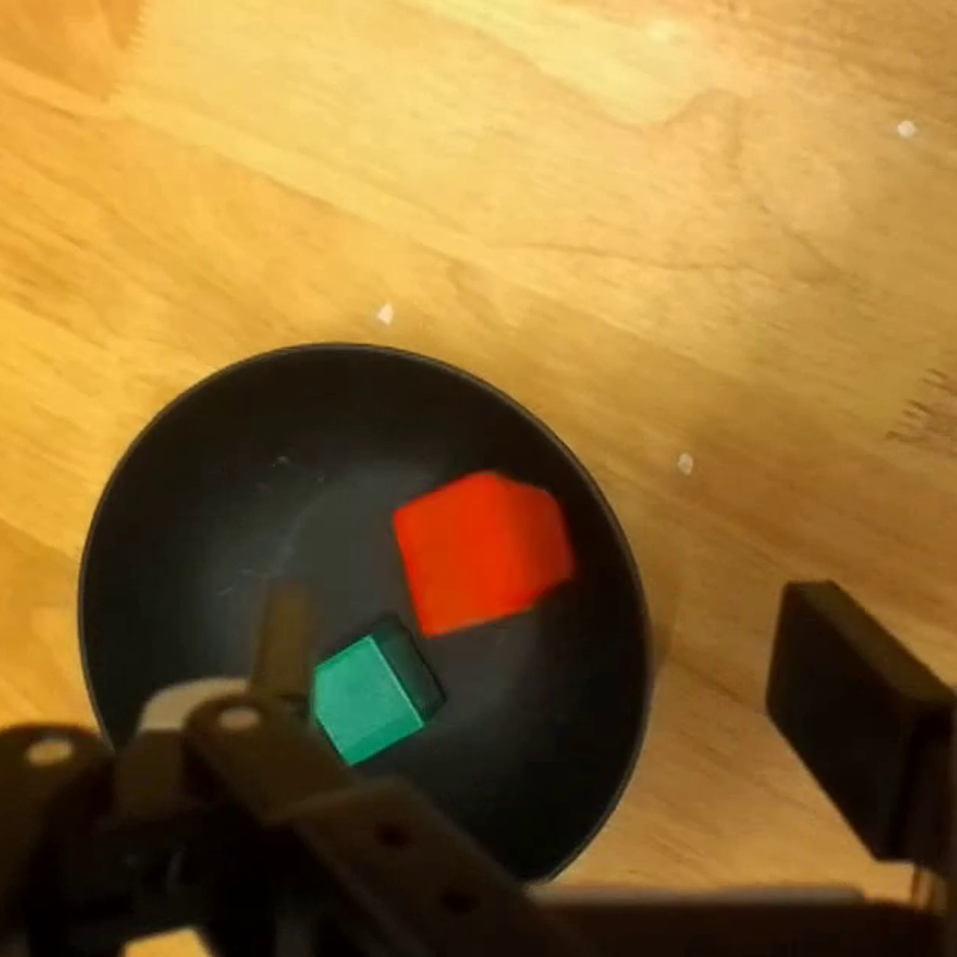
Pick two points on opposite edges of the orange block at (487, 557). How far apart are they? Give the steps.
Physical span: about 4.4 cm
Endpoints: (467, 475), (503, 618)
Span in pixels = sqrt((503 - 467)^2 + (618 - 475)^2) = 147 px
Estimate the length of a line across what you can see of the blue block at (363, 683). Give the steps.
Physical span: about 3.5 cm
Endpoints: (342, 649), (400, 741)
Span in pixels = sqrt((400 - 342)^2 + (741 - 649)^2) = 109 px
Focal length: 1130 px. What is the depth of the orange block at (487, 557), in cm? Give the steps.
Distance = focal length * physical span / span in pixels = 1130 * 4.4 / 147 = 33.8 cm
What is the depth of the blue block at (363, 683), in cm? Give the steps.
Distance = focal length * physical span / span in pixels = 1130 * 3.5 / 109 = 36.3 cm
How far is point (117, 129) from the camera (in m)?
0.383
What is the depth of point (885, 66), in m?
0.307
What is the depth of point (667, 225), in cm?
33.2
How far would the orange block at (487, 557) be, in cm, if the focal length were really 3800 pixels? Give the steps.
Distance = focal length * physical span / span in pixels = 3800 * 4.4 / 147 = 113.7 cm
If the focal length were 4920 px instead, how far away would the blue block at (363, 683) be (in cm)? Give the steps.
Distance = focal length * physical span / span in pixels = 4920 * 3.5 / 109 = 158.0 cm
